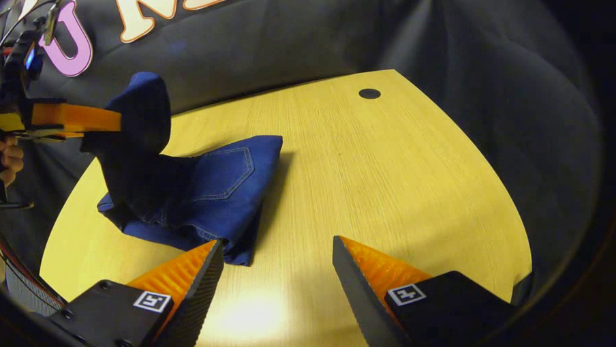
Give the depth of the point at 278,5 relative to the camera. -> about 15.2 inches
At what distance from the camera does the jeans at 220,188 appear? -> about 11.5 inches
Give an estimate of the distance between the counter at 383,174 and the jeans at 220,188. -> about 9.8 inches
